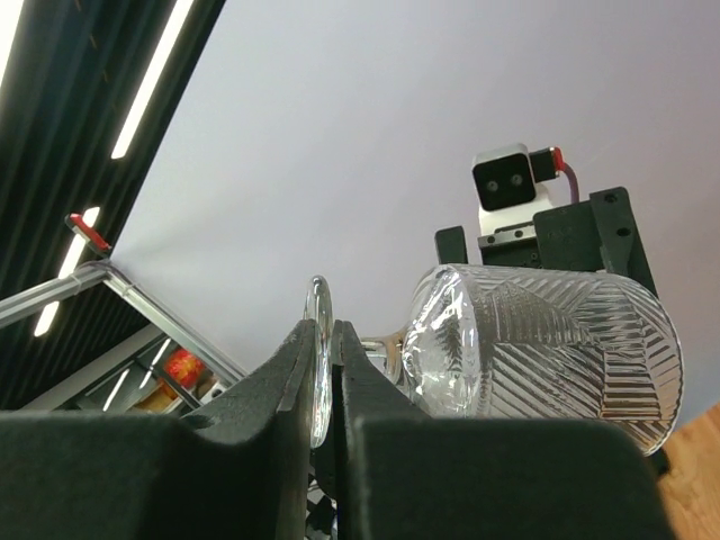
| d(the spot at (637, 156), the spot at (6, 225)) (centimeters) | 274.9 |
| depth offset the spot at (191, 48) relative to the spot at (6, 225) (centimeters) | 52.6 |
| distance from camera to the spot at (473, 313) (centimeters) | 15.5 |
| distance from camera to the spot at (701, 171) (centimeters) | 65.2 |
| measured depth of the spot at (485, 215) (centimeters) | 38.1 |
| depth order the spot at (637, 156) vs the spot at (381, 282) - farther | spot at (381, 282) |
